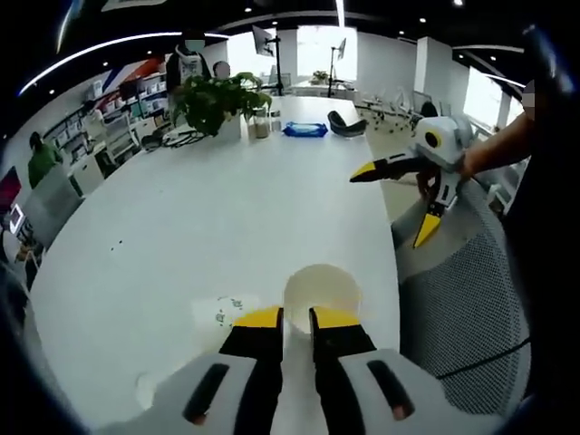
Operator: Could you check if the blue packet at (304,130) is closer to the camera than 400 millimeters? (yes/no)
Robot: no
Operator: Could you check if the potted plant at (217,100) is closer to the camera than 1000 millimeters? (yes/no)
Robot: yes
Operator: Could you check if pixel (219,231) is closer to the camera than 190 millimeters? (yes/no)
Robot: no
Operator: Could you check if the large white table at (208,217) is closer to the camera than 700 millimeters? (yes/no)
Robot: yes
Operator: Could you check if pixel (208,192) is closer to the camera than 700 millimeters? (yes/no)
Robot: yes
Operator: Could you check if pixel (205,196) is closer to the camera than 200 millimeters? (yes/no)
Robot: no
